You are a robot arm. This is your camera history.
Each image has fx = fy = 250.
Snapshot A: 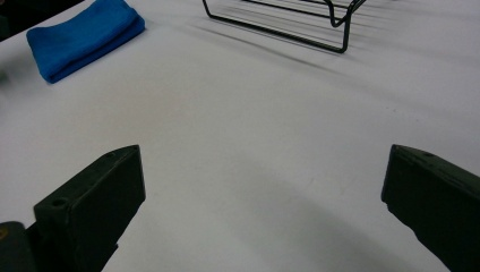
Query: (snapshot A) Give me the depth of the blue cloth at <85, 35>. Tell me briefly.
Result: Depth: 34.9 cm.
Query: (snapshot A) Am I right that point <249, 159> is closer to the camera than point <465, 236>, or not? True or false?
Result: false
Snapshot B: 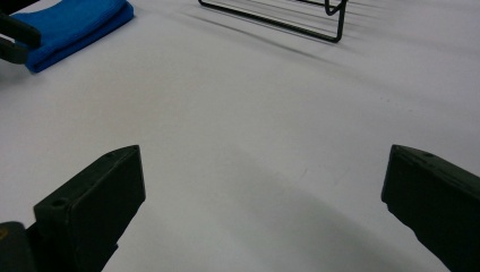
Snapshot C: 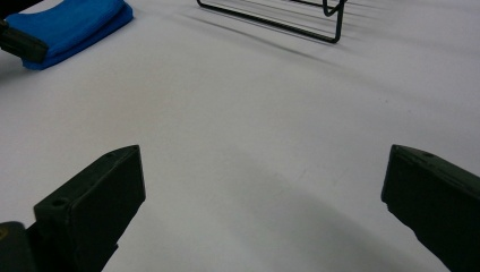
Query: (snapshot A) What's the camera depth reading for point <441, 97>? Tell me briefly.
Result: Depth: 17.2 cm.
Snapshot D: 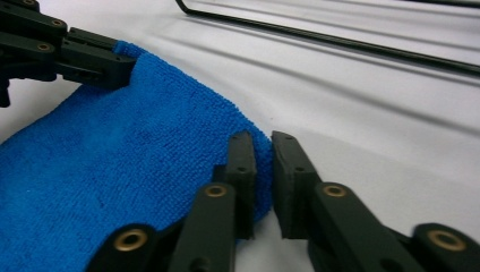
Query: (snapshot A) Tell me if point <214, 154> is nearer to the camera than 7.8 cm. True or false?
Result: false
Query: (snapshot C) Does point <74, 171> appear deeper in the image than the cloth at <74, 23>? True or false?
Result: false
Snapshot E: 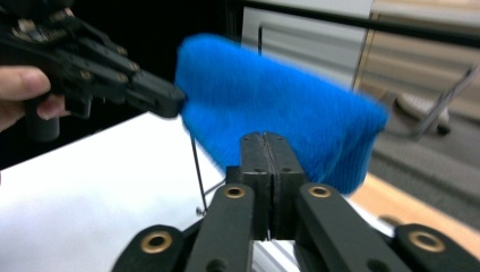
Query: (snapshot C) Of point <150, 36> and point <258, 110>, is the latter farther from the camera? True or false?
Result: false
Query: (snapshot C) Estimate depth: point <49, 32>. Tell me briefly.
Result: About 34.0 cm from the camera.
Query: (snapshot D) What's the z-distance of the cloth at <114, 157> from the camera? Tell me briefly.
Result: Approximately 12.1 cm.
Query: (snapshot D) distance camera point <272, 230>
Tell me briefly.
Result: Depth: 10.3 cm.
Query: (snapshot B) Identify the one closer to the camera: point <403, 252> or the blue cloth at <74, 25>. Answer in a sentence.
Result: It's point <403, 252>.
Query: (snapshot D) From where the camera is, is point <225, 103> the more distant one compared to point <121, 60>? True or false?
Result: false
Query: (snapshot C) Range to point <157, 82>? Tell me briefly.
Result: Depth: 24.3 cm.
